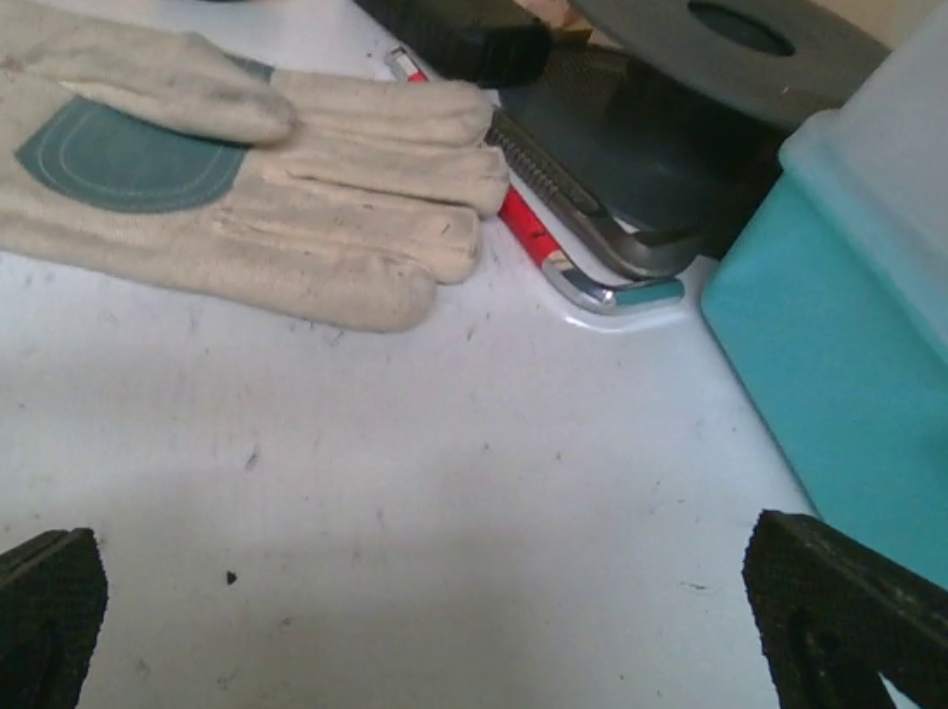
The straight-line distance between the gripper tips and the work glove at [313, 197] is 16.4cm.
